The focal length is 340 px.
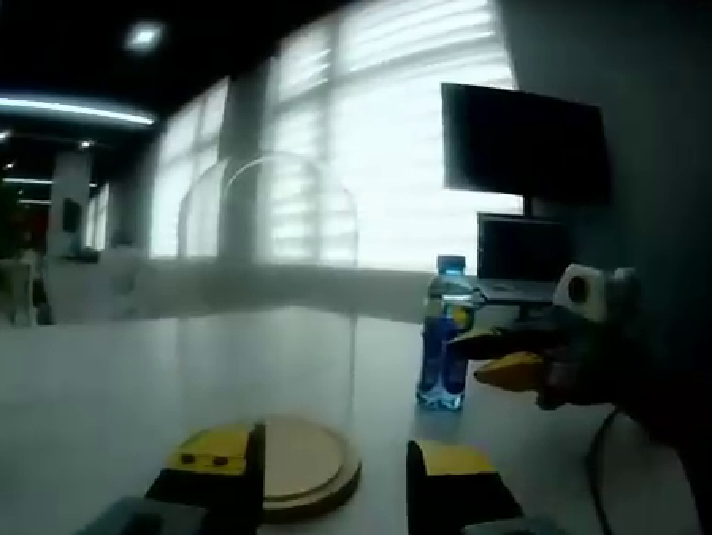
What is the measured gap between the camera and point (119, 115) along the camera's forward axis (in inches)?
121.36

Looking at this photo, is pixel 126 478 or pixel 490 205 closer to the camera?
pixel 126 478

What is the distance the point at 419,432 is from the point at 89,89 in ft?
13.933

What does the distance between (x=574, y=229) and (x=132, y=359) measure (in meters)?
1.473

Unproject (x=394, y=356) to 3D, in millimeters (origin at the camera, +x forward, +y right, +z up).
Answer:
(705, 83, -191)

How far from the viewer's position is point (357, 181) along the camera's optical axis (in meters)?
1.886

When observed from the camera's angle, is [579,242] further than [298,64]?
No

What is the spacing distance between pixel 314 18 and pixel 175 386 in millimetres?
2858

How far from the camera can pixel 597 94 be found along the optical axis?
103.7 centimetres

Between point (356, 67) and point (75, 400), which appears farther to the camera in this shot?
point (356, 67)

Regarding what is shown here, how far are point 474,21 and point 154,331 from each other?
209.2 cm

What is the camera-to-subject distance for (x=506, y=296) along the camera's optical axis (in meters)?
0.834

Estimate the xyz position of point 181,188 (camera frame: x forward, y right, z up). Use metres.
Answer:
(3.180, -1.854, 0.876)

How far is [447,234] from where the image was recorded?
1.555 m

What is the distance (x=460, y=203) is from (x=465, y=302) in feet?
3.972

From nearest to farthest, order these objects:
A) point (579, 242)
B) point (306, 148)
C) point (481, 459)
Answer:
point (481, 459) < point (579, 242) < point (306, 148)

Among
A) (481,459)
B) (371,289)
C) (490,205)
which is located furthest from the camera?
(371,289)

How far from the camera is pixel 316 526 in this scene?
0.633 ft

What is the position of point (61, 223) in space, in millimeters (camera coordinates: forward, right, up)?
(2700, -3357, 583)

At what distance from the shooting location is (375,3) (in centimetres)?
185.6

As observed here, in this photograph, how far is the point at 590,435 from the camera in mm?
301

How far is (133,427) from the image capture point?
0.291 meters

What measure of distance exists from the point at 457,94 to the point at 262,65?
228.3 cm
